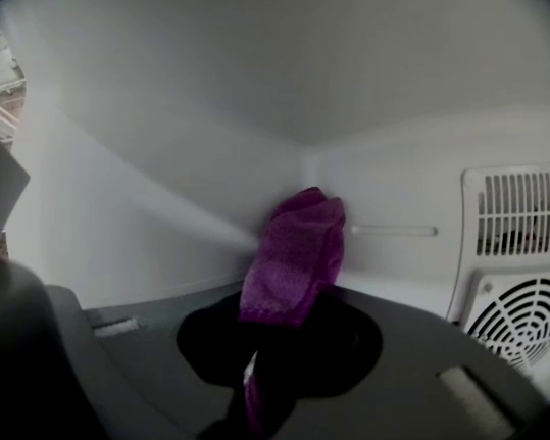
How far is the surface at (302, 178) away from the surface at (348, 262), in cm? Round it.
8 cm
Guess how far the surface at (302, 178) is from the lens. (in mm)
135 mm
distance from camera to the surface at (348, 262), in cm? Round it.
11 cm
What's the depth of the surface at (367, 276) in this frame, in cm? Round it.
10 cm
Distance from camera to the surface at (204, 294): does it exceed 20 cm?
no
